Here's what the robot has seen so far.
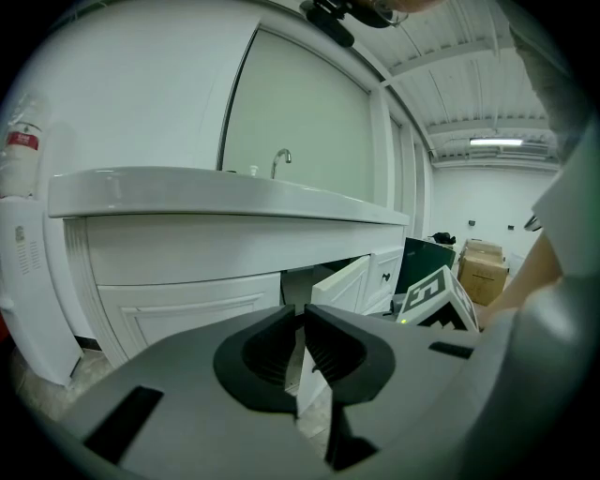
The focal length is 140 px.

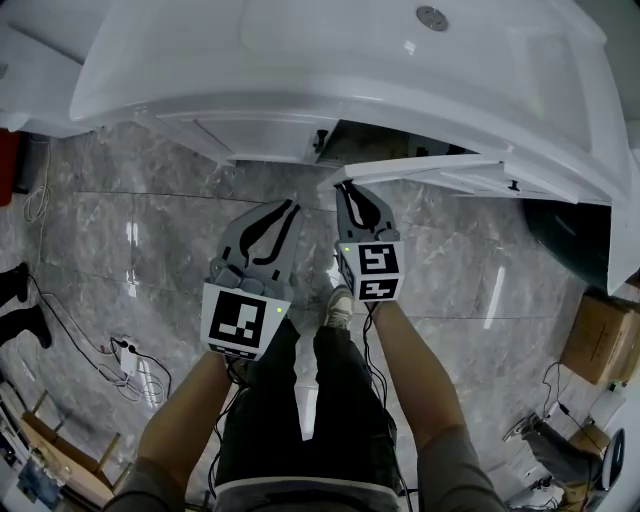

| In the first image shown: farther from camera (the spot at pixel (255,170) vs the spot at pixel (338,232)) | spot at pixel (255,170) |
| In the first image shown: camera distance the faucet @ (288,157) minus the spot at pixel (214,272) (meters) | 0.35 |
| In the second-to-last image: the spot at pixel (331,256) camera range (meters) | 0.31 |
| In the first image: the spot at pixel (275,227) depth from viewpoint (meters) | 0.22 |
